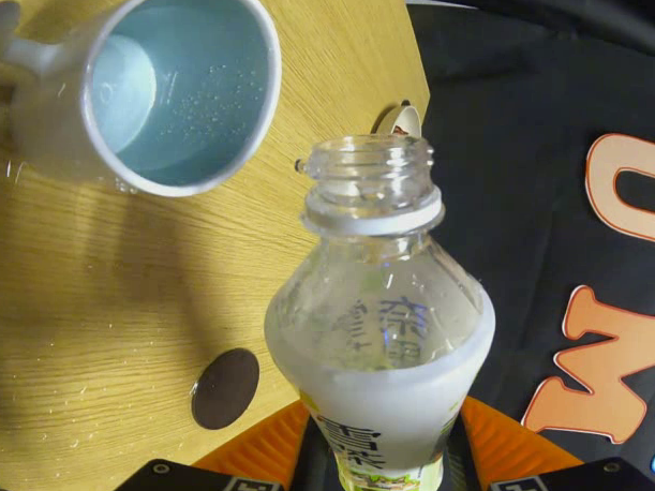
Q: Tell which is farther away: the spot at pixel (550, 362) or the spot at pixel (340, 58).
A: The spot at pixel (550, 362) is the more distant one.
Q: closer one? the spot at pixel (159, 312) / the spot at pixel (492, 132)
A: The spot at pixel (159, 312), it seems.
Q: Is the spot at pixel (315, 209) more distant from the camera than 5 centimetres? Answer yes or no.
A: yes
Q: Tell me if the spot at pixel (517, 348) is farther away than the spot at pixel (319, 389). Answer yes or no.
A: yes
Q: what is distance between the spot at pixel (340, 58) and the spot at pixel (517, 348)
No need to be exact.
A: I get 61 centimetres.
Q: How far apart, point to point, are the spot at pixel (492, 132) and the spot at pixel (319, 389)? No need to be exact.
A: 77 centimetres or so.
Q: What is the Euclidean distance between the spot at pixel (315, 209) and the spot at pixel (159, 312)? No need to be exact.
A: Around 21 centimetres, point to point.
